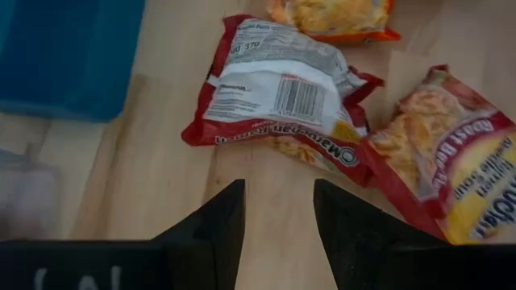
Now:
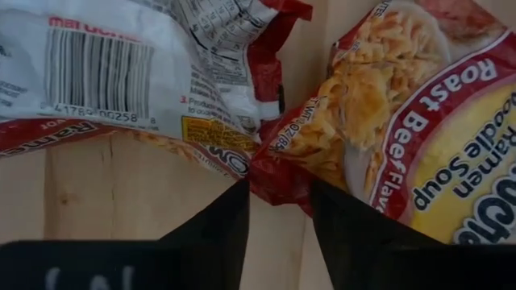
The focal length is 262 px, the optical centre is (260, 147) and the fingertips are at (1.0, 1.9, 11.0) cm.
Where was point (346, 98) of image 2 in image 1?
[413, 125]
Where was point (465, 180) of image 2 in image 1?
[482, 185]
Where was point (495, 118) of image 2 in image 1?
[496, 152]
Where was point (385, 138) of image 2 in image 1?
[433, 154]
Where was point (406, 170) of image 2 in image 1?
[447, 175]
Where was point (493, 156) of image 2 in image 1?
[497, 173]
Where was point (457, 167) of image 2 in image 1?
[476, 177]
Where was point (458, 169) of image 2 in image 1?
[477, 178]
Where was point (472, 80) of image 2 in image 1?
[479, 129]
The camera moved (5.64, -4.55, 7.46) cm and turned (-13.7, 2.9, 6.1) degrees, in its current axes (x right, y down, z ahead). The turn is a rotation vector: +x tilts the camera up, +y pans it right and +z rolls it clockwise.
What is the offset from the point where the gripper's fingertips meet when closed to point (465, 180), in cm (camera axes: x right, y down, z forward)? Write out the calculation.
Same point in image 1: (482, 185)
Lens distortion: small
With the camera's turn undone = (482, 185) rotated by (13.7, -2.9, -6.1) degrees = (460, 100)
Disparity in y = 100 - 180 = -80 px
Pixels from centre = 100 - 147 = -47 px
Depth = (focal length * move down - pixels from centre * move ahead) / disparity = (262 * (-4.55) - (-47) * 7.46) / (-80) = (-1192.1 - (-350.62)) / (-80) = -841.48 / (-80) = 10.5 cm
Right of the camera: about 8.4 cm
Down from the camera: about 1.3 cm
From the fingertips = (right, down, depth) - fingertips = (8.4, 1.3, 10.5) - (1.0, 1.9, 11.0) = (7.4, -0.6, -0.5) cm
Is that point where the fingertips would close? no
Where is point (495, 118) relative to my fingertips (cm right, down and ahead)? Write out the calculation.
Same point in image 1: (496, 152)
Lens distortion: small
With the camera's turn undone = (496, 152) rotated by (13.7, -2.9, -6.1) degrees = (477, 65)
Disparity in y = 65 - 118 = -53 px
Pixels from centre = 65 - 147 = -82 px
Depth = (focal length * move down - pixels from centre * move ahead) / disparity = (262 * (-4.55) - (-82) * 7.46) / (-53) = (-1192.1 - (-611.72)) / (-53) = -580.38 / (-53) = 11.0 cm
Right of the camera = (x - centre x) * depth / focal length = (495 - 260) * 11.0 / 262 = 9.9 cm
Down from the camera = (y - centre y) * depth / focal length = (118 - 147) * 11.0 / 262 = -1.2 cm
From the fingertips = (right, down, depth) - fingertips = (9.9, -1.2, 11.0) - (1.0, 1.9, 11.0) = (8.9, -3.1, 0.0) cm
Is that point where the fingertips would close? no
